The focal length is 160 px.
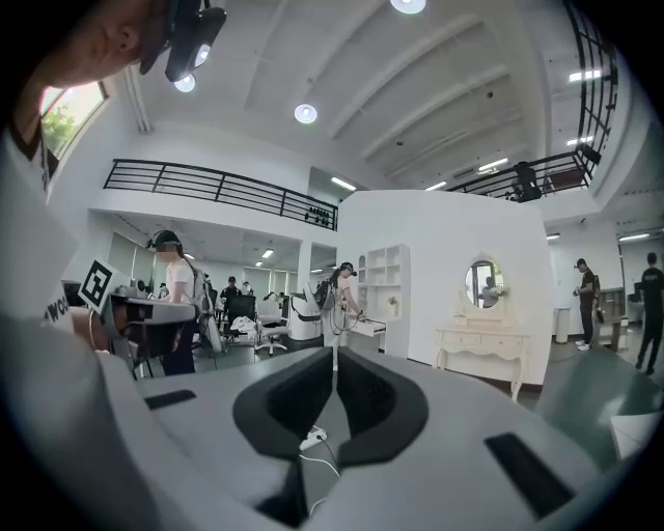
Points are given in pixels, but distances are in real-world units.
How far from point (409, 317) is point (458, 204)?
1835 millimetres

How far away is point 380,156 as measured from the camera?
509.8cm

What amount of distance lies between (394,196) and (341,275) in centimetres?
190.8

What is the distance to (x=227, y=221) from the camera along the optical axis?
289.9 cm

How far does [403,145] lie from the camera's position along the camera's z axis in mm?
4444

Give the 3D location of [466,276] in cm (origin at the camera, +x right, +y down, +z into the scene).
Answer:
(164.6, 7.7, 165.2)

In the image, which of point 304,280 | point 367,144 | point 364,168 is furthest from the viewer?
point 364,168

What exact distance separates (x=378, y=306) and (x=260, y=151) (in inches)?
194.76

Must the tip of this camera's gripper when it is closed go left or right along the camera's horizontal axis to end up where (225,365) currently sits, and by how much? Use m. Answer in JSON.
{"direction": "left", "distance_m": 1.527}

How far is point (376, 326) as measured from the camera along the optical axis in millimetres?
1899

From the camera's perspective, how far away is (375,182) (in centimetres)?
560.6

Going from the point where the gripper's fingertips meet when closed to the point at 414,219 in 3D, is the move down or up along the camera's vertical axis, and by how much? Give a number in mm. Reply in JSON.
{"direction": "up", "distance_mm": 905}

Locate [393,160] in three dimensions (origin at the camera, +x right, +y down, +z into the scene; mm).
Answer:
(2239, -4258, 5156)

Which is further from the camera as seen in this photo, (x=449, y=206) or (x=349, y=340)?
(x=349, y=340)

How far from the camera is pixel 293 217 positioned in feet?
12.62

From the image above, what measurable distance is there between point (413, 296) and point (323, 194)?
4.75 m

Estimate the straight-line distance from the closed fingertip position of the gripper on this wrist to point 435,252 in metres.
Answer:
2.46

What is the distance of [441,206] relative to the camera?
2.02 m

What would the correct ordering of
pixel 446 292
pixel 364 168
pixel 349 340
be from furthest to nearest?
pixel 364 168, pixel 349 340, pixel 446 292

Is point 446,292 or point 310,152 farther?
point 310,152

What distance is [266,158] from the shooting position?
3.62m

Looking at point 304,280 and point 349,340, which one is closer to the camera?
point 349,340

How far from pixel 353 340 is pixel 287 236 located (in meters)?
2.66

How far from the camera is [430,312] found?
6.657 ft

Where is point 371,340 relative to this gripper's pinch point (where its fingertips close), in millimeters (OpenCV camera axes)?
(641, 1183, 2482)

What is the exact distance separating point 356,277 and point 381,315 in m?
0.91

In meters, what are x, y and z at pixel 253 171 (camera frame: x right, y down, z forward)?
(-2.124, -2.558, 3.415)
